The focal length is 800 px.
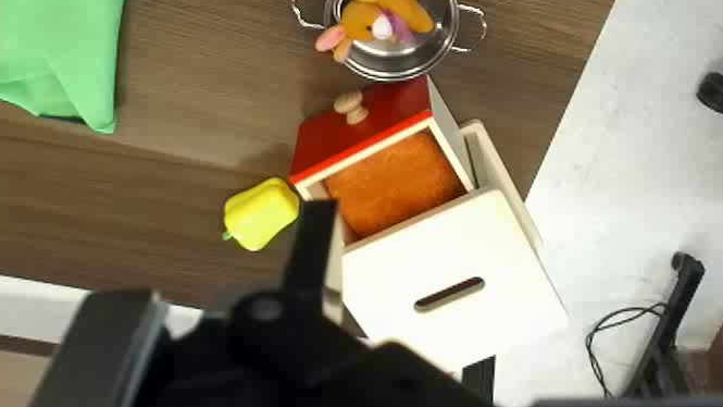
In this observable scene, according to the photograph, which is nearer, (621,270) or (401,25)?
(401,25)

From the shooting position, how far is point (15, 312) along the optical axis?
5.887 ft

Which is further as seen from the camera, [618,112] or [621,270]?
[621,270]

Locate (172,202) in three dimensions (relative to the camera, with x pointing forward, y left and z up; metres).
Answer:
(0.707, 0.162, 0.002)

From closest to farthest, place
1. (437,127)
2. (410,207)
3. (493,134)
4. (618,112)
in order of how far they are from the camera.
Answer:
(437,127)
(410,207)
(493,134)
(618,112)

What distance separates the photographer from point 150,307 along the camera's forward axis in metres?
0.115

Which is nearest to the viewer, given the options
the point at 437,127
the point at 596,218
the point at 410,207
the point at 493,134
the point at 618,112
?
the point at 437,127

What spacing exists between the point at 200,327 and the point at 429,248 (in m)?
0.468

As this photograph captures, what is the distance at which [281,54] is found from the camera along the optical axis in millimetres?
623

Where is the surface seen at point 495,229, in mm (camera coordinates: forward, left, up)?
(571, -97, -18)

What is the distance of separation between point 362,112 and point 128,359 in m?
0.479

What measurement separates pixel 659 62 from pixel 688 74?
0.062 m

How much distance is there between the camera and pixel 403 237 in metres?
0.578

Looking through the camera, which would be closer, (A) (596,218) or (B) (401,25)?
(B) (401,25)

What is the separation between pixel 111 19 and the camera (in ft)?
1.939

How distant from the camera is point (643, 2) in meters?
1.326

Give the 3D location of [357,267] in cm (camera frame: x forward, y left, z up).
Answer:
(59.2, 0.2, -4.6)

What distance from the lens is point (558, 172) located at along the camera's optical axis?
154.0 cm

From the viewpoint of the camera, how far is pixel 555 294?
60.7cm

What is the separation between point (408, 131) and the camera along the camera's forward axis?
0.533 meters

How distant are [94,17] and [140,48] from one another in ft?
0.145

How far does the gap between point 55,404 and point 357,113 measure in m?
0.484

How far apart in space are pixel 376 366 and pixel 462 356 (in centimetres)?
56.5
